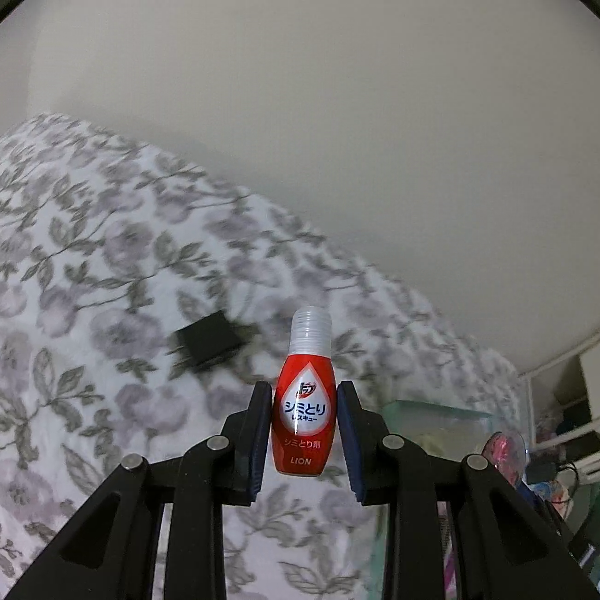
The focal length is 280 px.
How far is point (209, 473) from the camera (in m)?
0.064
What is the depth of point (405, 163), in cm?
34.1
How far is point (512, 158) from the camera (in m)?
0.273
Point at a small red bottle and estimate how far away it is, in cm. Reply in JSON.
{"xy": [304, 405], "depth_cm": 11.5}
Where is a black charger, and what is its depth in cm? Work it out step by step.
Location: (209, 341)
Edge pixels: (199, 319), (220, 361)
Size in pixels = sqrt((220 - 199)^2 + (361 - 319)^2) = 47 px
Physical size: about 4.4 cm
Distance from the camera = focal length * physical size / size in pixels = 280 * 4.4 / 47 = 26.2 cm
